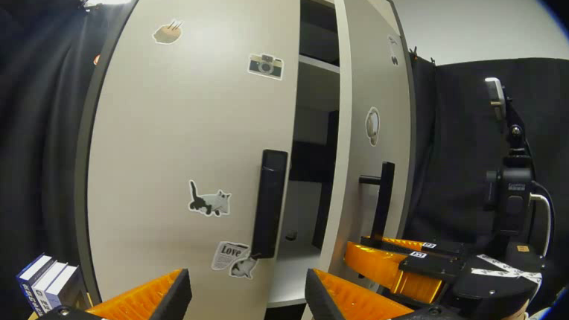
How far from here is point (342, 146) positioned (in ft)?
0.74

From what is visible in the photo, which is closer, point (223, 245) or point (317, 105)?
point (223, 245)

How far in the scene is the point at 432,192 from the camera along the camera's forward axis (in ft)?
3.48

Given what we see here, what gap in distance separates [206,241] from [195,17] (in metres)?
0.34

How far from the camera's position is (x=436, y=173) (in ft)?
3.47

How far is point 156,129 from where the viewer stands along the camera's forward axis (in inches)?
9.40

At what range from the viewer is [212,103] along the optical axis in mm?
266

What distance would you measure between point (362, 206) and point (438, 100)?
1.22m

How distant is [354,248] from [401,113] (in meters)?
0.26

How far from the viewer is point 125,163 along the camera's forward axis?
0.731 ft

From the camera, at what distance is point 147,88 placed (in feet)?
0.76

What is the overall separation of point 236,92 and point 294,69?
0.09 meters

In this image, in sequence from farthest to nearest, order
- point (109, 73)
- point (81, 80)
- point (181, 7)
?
1. point (81, 80)
2. point (181, 7)
3. point (109, 73)

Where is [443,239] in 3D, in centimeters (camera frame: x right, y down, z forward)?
(83.0, 43.4, 95.1)

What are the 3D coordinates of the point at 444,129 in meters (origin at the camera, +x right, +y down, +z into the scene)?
(0.860, -0.187, 1.054)

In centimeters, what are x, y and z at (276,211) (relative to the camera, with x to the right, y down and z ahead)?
(-0.8, 6.7, 26.5)

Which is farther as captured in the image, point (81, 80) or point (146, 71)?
point (81, 80)

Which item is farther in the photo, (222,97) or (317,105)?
(317,105)

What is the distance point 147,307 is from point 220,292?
0.23m

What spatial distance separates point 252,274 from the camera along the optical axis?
11.47 inches

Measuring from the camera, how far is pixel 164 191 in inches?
9.59

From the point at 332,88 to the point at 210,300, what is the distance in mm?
497

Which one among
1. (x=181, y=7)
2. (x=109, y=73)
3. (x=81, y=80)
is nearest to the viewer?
(x=109, y=73)
